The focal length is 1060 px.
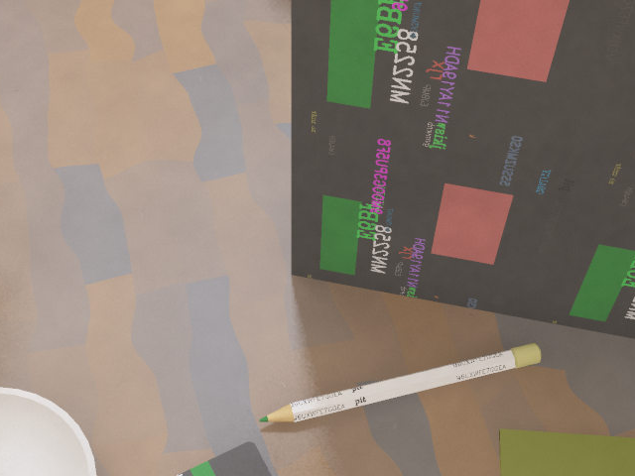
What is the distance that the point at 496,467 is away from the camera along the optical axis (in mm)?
482

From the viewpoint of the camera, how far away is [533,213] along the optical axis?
45.7 cm

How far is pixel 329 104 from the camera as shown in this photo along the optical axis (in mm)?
427

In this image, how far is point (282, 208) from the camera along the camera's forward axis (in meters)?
0.562

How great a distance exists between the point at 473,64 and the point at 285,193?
194 millimetres

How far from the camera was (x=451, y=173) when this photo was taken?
0.446 metres

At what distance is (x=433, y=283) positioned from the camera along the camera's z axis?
1.697 ft

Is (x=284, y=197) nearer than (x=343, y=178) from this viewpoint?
No

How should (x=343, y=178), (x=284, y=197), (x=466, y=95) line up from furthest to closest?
(x=284, y=197) → (x=343, y=178) → (x=466, y=95)

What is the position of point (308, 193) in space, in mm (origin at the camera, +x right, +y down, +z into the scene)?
(-4, -20, 479)

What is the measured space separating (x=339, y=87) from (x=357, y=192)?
66 millimetres

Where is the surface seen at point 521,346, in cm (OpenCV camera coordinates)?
(9.8, 5.2, 50.8)

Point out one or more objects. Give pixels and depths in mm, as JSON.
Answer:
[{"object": "pencil", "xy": [407, 384], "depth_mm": 495}]

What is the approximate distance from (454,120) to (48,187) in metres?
0.247

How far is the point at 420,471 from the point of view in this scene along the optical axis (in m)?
0.480

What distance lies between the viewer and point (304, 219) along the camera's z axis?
1.627 ft

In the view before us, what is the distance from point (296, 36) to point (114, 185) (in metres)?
0.202
